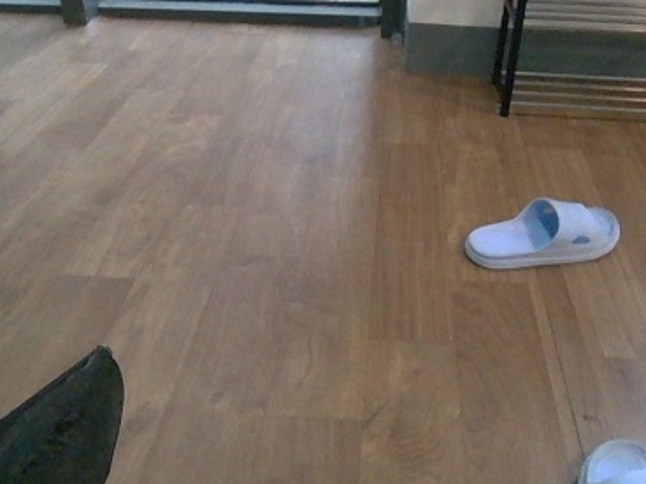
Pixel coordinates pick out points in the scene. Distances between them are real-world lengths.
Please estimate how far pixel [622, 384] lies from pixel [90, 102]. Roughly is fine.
111 centimeters

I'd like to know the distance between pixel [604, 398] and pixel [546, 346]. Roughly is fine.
9 centimeters

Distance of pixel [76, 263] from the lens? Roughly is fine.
96 centimeters

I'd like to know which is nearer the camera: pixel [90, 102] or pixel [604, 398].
Pixel [604, 398]

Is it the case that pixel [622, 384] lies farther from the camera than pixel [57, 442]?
Yep

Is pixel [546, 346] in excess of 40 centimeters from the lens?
Yep

